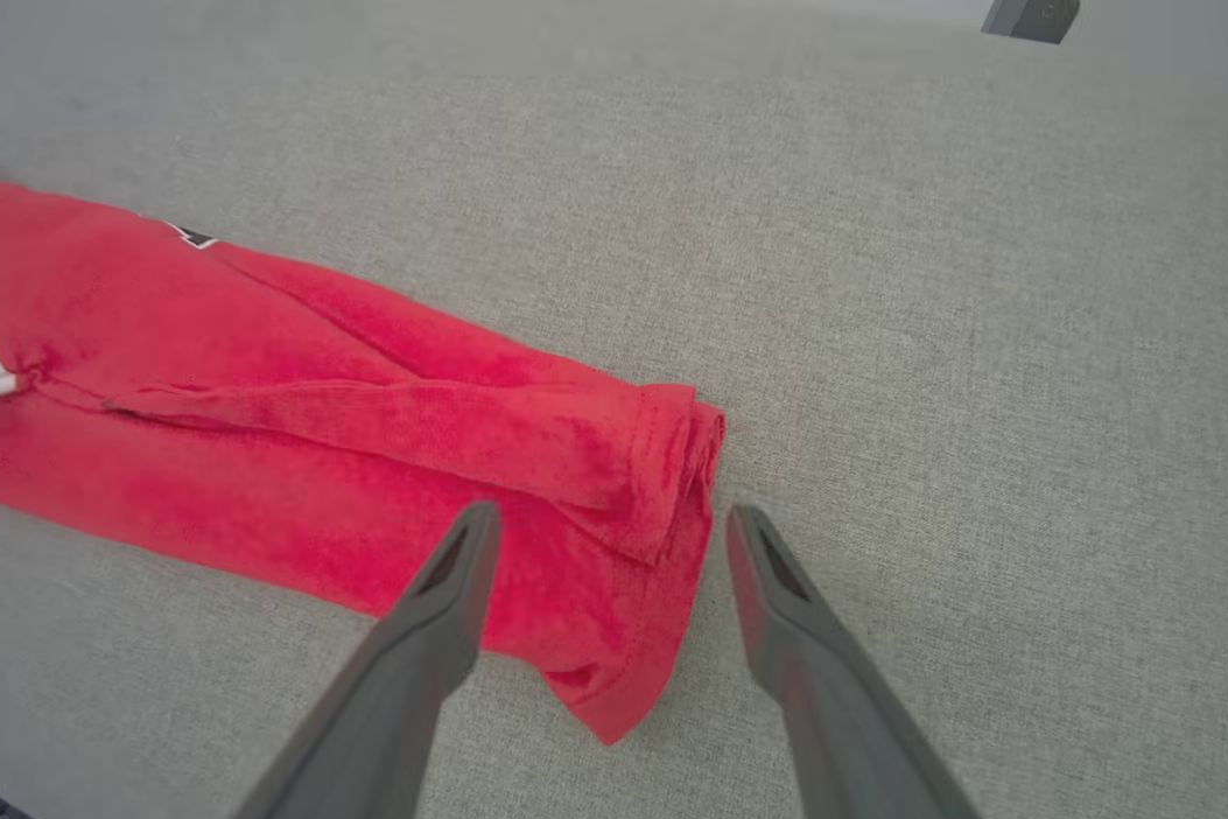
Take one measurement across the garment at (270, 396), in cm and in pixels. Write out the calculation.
Physical size ≈ 12.1 cm
Endpoints: (215, 567), (313, 265)
Size in pixels = sqrt((313 - 215)^2 + (567 - 265)^2) = 318 px
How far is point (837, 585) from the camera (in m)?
0.191
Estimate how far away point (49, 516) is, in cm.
22.3
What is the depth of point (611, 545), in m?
0.178
